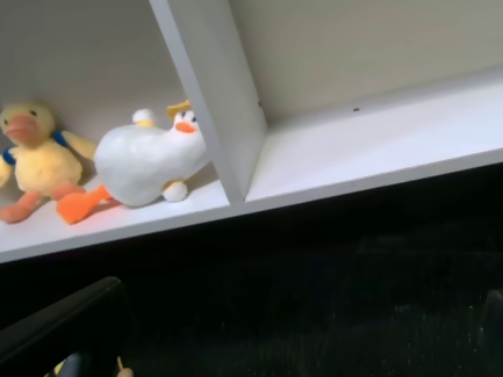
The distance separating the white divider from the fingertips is 10.0 inches.
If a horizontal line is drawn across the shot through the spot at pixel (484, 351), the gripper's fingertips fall above it.
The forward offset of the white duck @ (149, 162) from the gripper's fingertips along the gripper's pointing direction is 8.8 inches.
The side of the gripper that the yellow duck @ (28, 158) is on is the left.
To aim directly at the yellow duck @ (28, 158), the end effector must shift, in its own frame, down.
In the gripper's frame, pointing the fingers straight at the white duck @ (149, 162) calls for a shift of 5.7 inches left and 3.1 inches down.
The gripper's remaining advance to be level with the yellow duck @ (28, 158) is 11.4 inches.
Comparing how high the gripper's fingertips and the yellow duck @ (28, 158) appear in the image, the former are lower.
